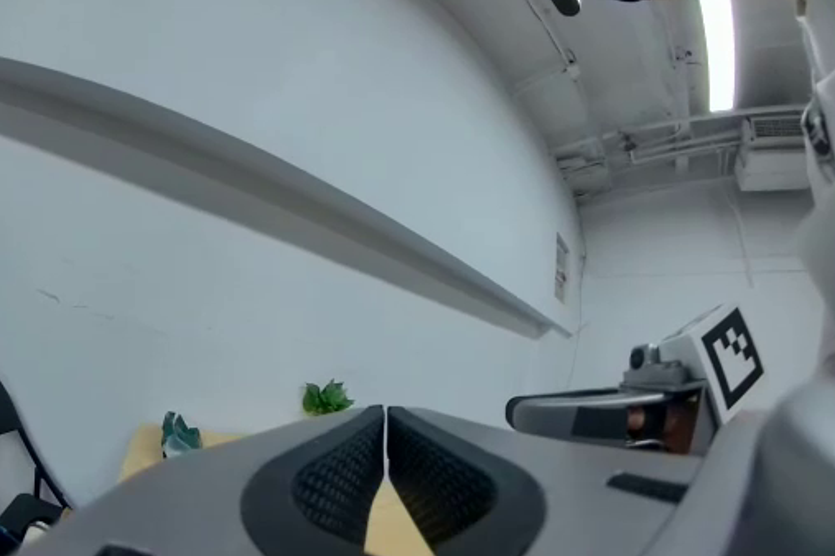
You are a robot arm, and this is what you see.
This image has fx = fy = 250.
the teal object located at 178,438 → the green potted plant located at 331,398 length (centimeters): 48
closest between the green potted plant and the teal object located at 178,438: teal object
